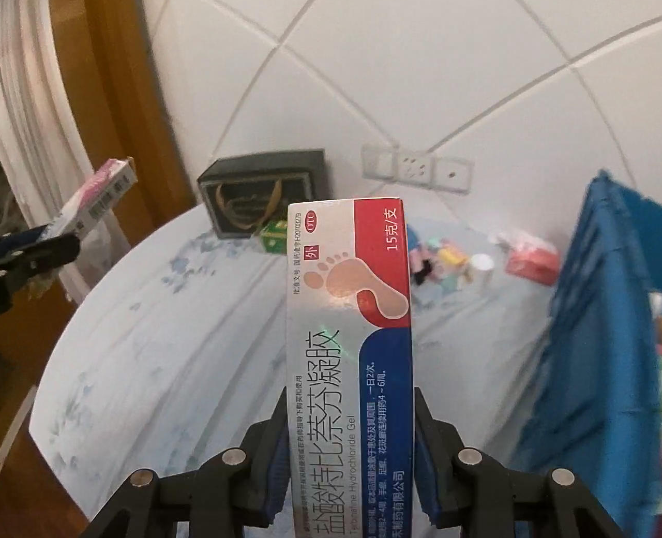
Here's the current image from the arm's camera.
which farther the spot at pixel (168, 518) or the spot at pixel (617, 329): the spot at pixel (617, 329)
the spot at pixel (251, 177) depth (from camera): 65 cm
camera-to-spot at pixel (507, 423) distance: 37 cm
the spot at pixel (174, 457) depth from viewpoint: 39 cm
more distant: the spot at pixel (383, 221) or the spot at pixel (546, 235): the spot at pixel (546, 235)
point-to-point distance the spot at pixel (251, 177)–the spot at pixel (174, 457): 55 cm
